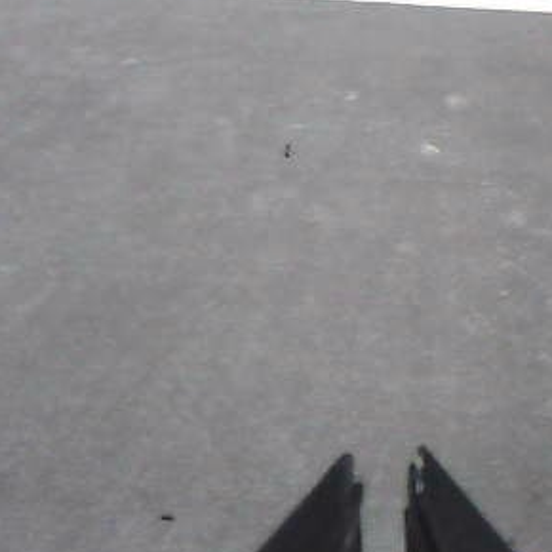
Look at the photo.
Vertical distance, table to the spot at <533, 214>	0 cm
